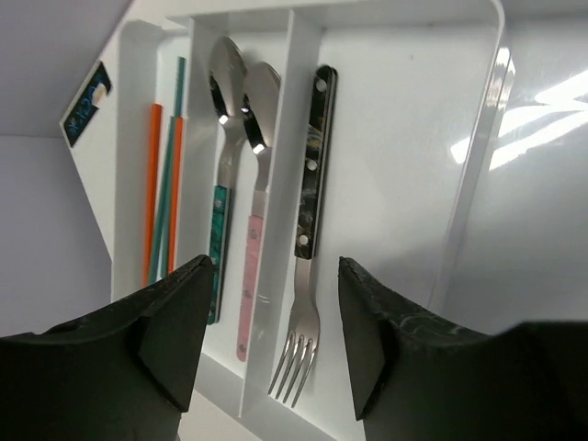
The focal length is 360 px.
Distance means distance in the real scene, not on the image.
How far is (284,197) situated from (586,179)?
0.483ft

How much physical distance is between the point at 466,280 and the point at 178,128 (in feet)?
0.760

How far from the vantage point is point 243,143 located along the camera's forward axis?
0.254 meters

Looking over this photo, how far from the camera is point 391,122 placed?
0.637 feet

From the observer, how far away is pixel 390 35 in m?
0.188

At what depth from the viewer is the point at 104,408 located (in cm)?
6.7

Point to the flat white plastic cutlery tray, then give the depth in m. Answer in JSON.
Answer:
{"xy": [484, 138], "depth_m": 0.169}

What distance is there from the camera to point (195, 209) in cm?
27.1

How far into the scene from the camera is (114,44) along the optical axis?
0.335 m

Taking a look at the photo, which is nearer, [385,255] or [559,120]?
[559,120]

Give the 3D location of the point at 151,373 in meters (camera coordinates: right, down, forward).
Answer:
(-0.033, 0.036, 0.086)

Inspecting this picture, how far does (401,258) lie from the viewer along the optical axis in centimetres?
20.1

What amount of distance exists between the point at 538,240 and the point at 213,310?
0.222 m

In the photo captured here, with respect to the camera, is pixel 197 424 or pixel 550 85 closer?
pixel 550 85

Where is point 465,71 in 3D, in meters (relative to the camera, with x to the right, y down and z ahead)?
(0.085, -0.073, 0.171)

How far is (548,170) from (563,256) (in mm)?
39

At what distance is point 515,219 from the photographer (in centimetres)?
16.9

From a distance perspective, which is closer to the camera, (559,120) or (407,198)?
(559,120)
